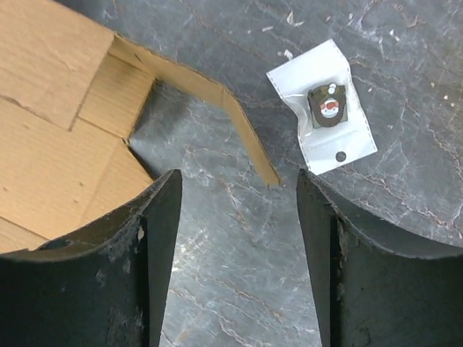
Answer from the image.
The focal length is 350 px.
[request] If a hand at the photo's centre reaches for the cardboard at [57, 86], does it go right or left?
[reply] left
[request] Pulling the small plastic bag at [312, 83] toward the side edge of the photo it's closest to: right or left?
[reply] right
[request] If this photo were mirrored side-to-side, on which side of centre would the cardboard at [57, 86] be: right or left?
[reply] right
